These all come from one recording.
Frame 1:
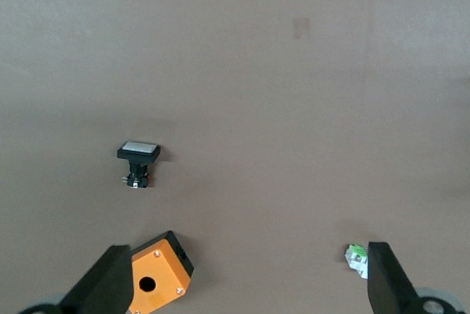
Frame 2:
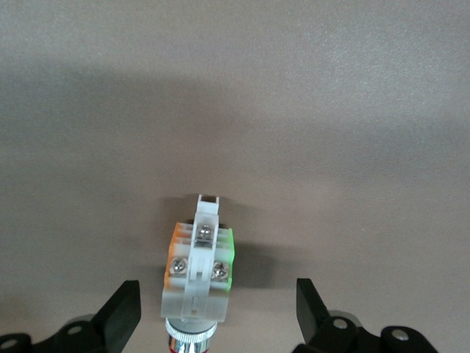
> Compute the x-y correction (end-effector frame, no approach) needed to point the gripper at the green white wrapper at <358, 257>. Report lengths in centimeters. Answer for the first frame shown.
12.2 centimeters to the right, 18.7 centimeters down
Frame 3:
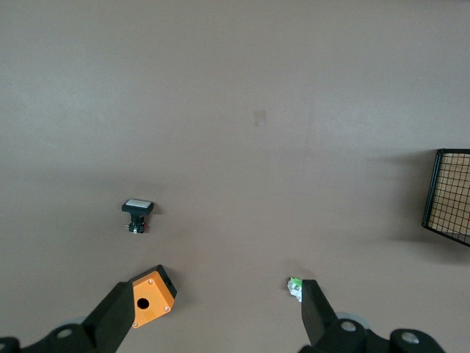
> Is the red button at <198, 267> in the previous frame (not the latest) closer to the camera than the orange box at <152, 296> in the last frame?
Yes
